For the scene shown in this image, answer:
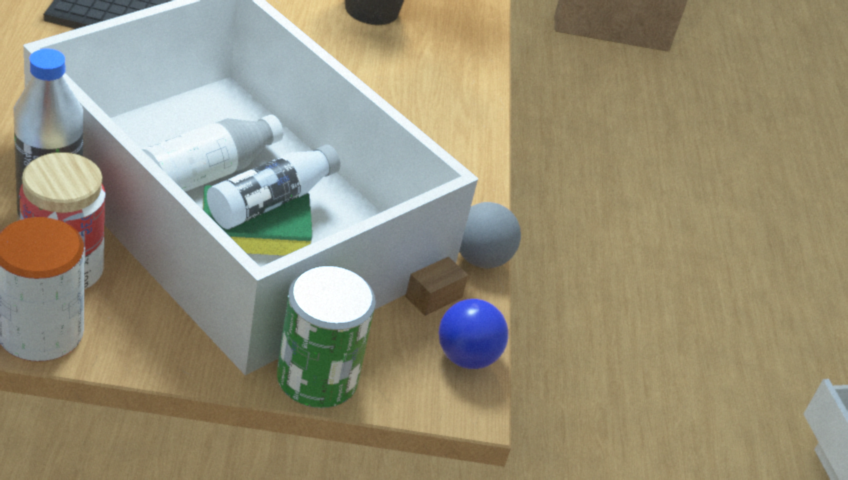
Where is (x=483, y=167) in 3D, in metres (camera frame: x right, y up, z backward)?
(0.066, 0.080, -1.467)

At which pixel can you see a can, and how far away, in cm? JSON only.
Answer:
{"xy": [41, 288], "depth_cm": 109.2}

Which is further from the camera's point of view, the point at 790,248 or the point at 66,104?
the point at 790,248

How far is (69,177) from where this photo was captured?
1.163m

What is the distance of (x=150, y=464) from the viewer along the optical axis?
7.294 feet

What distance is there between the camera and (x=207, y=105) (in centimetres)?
145.7

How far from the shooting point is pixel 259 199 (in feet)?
4.152

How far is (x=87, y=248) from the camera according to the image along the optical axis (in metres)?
1.188

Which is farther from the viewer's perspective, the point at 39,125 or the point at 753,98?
the point at 753,98

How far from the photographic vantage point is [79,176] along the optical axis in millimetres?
1166

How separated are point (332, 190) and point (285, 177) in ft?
0.369

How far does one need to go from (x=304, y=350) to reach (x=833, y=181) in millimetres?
2330

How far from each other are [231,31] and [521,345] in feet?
4.172

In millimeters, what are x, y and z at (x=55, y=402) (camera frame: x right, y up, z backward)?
(-635, -280, -2283)

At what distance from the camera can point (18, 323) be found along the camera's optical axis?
1120mm

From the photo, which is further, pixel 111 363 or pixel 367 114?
pixel 367 114

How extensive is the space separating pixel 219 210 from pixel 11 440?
1.124 metres

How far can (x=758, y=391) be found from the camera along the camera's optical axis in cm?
260.5
